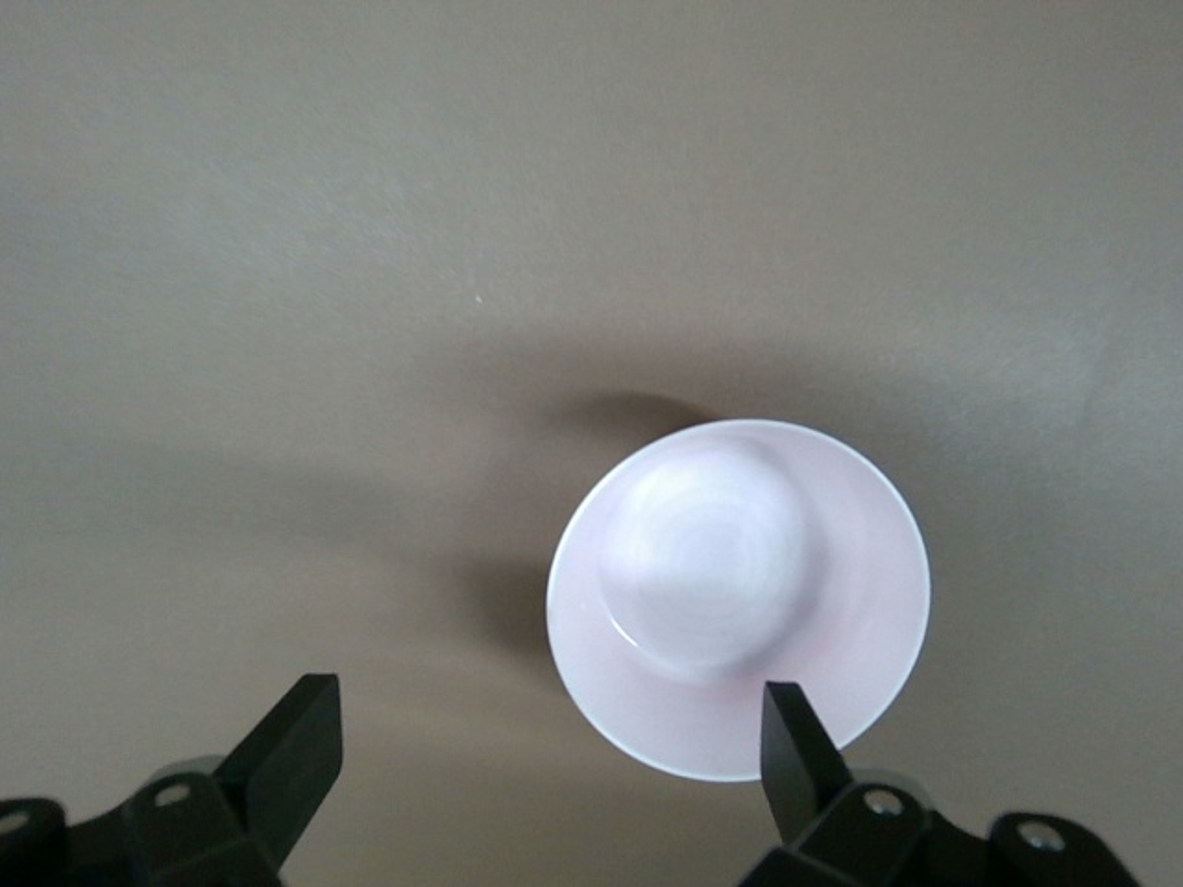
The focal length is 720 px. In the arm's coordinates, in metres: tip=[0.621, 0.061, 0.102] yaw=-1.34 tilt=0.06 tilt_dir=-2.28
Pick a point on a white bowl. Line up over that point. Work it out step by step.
White bowl: at (745, 555)
Spot straight below the gripper: (558, 605)
Offset right in the picture ≈ 0.069 m
Offset up in the picture ≈ 0.009 m
Picture right, in the arm's axes = (cos(yaw), sin(yaw)) = (cos(-1.34), sin(-1.34)) = (0.229, -0.973)
Picture up, in the arm's axes = (-sin(yaw), cos(yaw)) = (0.973, 0.229)
Move = offset right * picture right + offset up * picture up = 0.069 * (0.229, -0.973) + 0.009 * (0.973, 0.229) = (0.025, -0.065) m
New position = tip + move = (0.621, 0.061) + (0.025, -0.065) = (0.646, -0.004) m
Length of the move = sqrt(0.025^2 + (-0.065)^2) = 0.070 m
Lined up to begin with (within 0.02 m)? 0.070 >= 0.02, so no
